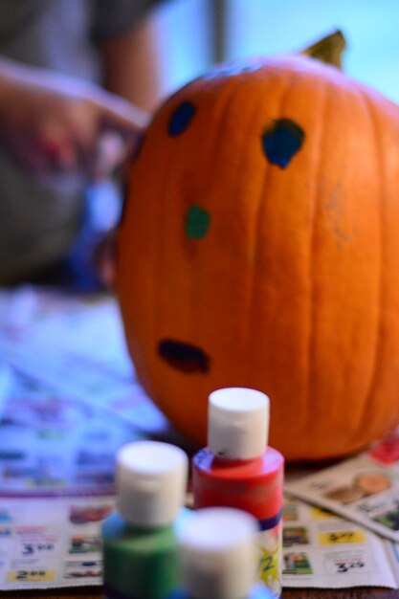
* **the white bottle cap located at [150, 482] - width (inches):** 1.2
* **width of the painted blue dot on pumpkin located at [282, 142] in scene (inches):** 1.2
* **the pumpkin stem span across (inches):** 1.3
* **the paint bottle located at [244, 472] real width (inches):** 1.7
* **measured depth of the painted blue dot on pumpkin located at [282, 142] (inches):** 26.2
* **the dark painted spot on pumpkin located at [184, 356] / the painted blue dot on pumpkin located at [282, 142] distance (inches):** 5.9
